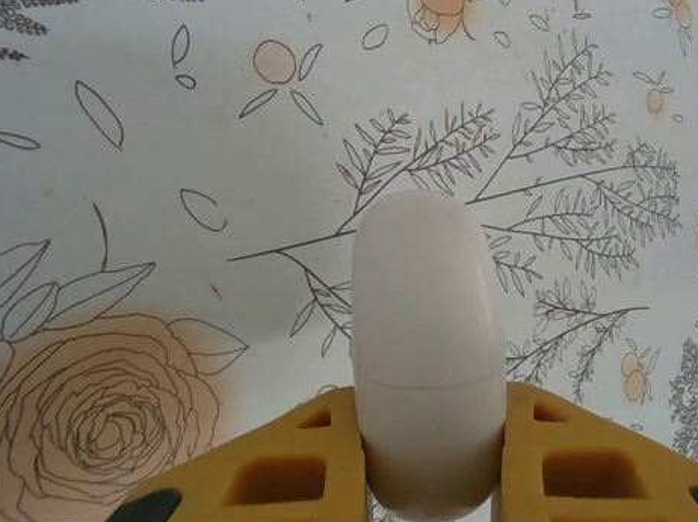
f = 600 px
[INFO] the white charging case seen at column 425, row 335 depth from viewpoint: 2.8 in
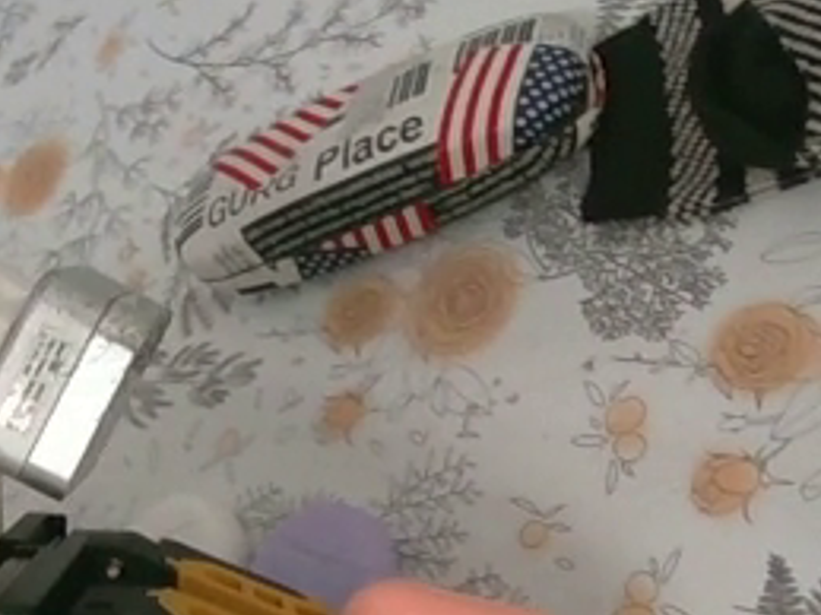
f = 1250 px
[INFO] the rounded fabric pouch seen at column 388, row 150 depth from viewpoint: 15.4 in
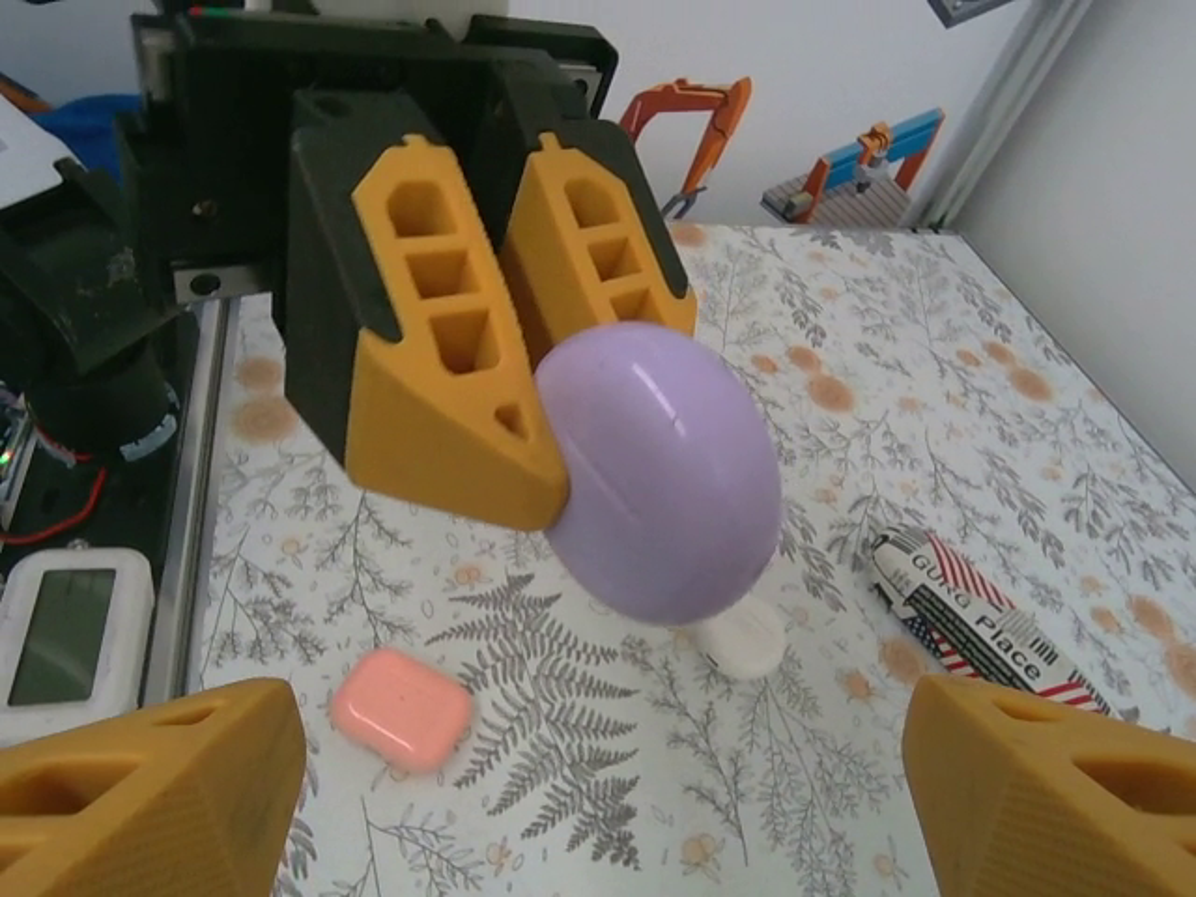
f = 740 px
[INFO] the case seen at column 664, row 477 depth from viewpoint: 4.0 in
